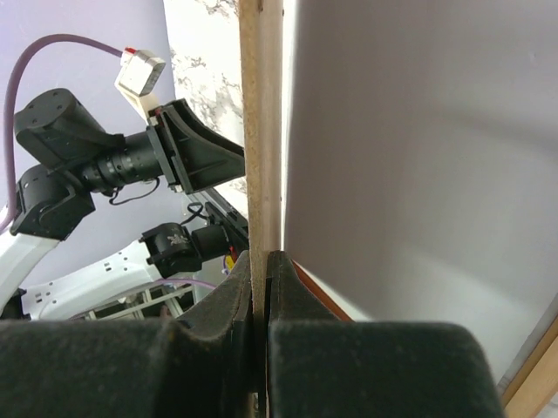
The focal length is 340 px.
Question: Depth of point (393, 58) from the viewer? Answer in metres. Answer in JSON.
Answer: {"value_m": 0.252}

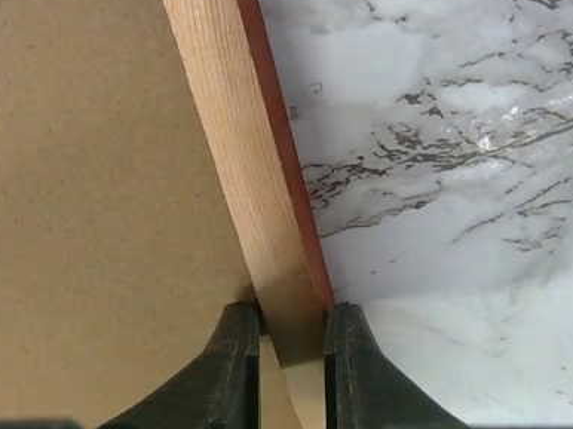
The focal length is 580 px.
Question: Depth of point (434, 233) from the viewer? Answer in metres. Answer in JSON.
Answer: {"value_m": 0.145}

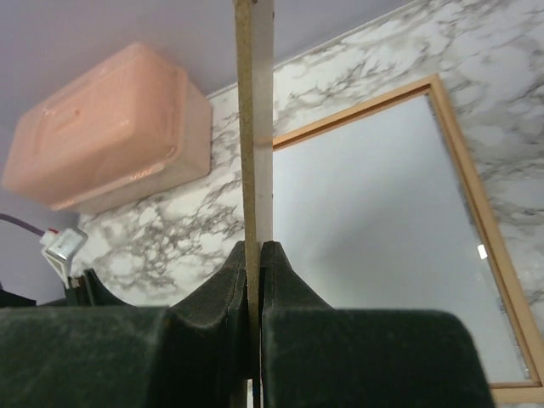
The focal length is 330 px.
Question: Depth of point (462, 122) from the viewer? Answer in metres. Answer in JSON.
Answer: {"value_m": 0.476}

